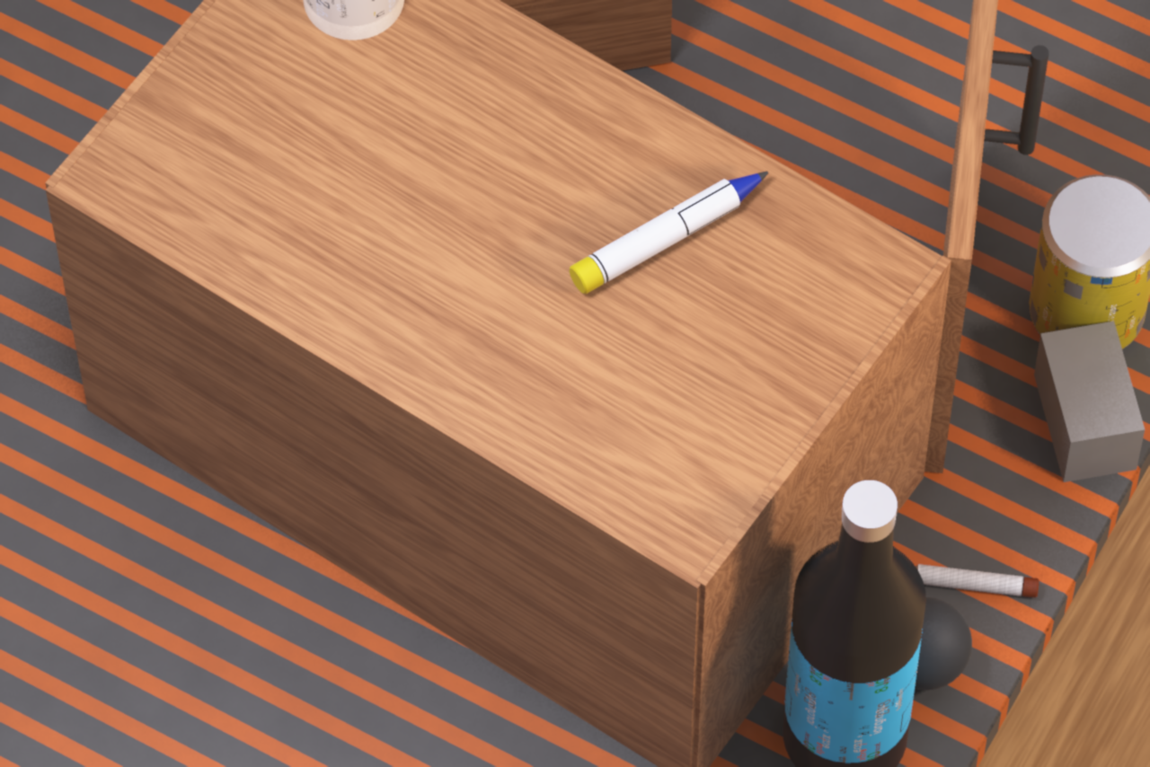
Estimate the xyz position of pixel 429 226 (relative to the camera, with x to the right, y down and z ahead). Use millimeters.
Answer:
(-85, -91, 2790)

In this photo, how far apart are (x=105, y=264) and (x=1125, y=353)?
665 millimetres

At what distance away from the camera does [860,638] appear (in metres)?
2.738

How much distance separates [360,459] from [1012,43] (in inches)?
23.60

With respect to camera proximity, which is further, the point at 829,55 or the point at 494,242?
the point at 829,55

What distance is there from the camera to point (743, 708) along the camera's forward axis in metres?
2.914

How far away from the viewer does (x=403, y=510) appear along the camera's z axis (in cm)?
284.9

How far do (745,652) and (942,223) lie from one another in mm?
394

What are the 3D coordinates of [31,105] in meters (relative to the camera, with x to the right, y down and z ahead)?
(-0.355, -0.182, 3.148)

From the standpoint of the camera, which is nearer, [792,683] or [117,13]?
[792,683]

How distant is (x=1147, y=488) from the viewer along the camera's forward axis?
382.9 cm

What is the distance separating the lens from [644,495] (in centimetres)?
270.5

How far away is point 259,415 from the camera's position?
2.871 meters

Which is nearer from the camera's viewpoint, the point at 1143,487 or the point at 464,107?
the point at 464,107

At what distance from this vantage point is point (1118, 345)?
2997mm

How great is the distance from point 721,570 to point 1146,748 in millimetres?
1103

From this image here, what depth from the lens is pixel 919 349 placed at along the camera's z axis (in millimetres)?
2825
